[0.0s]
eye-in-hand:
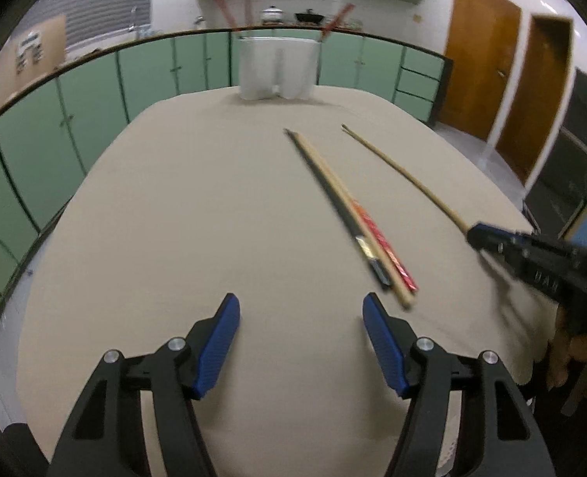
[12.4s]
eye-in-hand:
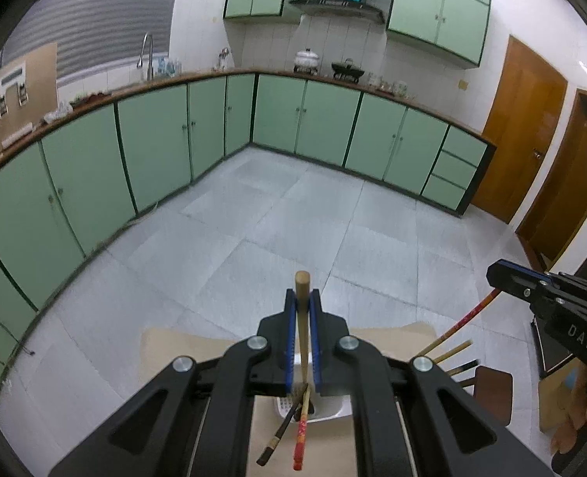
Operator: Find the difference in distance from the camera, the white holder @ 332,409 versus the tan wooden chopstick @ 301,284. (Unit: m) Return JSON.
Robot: {"answer_m": 0.170}
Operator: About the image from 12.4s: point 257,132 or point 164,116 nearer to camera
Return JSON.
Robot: {"answer": "point 164,116"}
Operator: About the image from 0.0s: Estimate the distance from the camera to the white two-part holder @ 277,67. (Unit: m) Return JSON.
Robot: {"answer_m": 0.345}
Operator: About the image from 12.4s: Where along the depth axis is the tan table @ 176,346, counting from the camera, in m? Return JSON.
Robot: {"answer_m": 0.340}
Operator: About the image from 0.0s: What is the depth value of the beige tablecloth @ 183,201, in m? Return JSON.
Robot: {"answer_m": 0.184}
